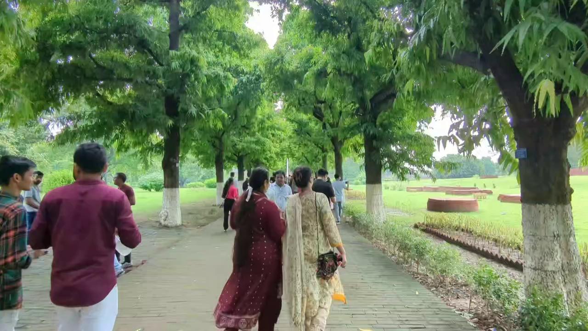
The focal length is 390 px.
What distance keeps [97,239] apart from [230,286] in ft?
4.23

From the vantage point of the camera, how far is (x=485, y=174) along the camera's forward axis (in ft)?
143

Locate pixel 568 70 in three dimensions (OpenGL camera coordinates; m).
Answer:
(1.91, 0.66, -2.69)

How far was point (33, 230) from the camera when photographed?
2.39m

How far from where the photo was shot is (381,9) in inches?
329

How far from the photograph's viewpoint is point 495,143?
5.64 meters

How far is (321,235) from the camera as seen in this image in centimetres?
357

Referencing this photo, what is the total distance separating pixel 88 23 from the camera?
9.89 metres

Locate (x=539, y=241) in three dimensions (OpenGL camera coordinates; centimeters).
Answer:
(273, -84, -429)

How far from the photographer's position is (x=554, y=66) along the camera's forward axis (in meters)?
2.59

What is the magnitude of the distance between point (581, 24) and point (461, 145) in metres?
2.07

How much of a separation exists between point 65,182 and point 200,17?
72.7 ft

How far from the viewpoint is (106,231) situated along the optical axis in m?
2.42

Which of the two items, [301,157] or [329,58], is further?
[301,157]

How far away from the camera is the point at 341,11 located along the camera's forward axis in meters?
10.1

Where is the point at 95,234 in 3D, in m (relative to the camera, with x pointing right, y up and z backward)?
(-1.22, -0.42, -2.37)

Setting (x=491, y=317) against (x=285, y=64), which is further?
(x=285, y=64)

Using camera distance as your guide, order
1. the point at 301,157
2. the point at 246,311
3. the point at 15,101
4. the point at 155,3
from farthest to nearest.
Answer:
the point at 301,157 → the point at 155,3 → the point at 15,101 → the point at 246,311

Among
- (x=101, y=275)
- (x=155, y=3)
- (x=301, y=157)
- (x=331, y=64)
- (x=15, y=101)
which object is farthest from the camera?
(x=301, y=157)

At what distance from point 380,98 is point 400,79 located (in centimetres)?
591

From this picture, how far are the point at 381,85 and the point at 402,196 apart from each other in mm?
24661

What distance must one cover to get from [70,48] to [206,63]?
12.1 ft

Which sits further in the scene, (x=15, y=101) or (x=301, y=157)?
(x=301, y=157)
